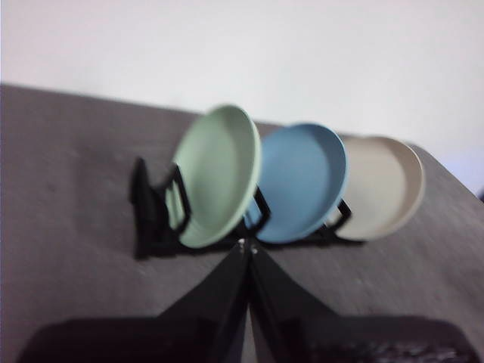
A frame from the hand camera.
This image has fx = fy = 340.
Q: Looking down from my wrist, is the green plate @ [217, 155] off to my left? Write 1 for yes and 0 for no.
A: 1
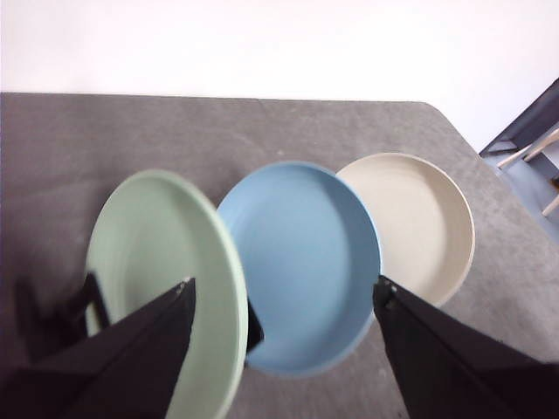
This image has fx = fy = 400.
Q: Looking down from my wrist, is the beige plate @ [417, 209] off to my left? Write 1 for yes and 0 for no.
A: 0
